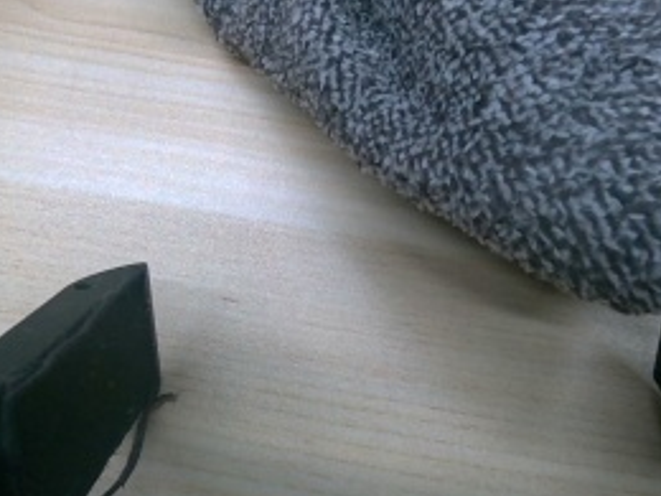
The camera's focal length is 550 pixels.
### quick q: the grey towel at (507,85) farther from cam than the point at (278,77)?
nope

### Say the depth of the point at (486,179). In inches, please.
3.1

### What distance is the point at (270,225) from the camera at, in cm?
11.5

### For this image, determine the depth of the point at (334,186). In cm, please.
11.9

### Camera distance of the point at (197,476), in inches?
3.7

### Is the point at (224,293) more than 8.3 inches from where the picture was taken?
nope

